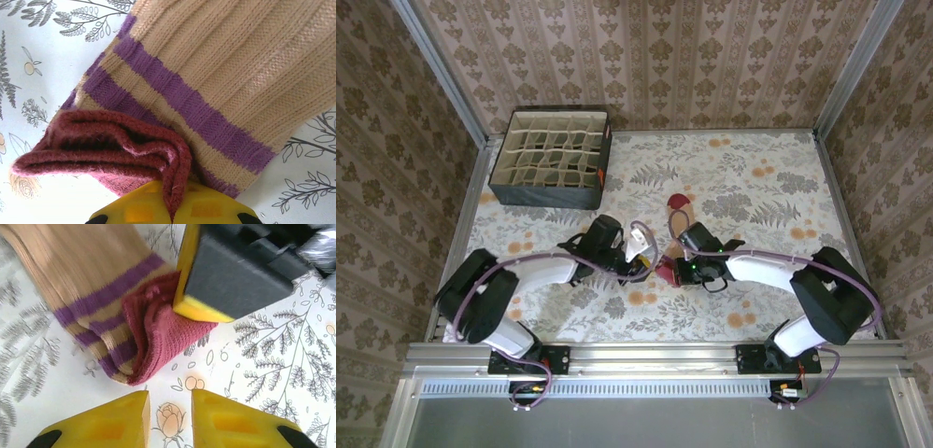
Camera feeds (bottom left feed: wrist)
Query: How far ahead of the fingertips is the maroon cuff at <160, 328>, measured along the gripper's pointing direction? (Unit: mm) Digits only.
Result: 48
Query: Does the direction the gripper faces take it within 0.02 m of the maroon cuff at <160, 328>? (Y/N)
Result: Y
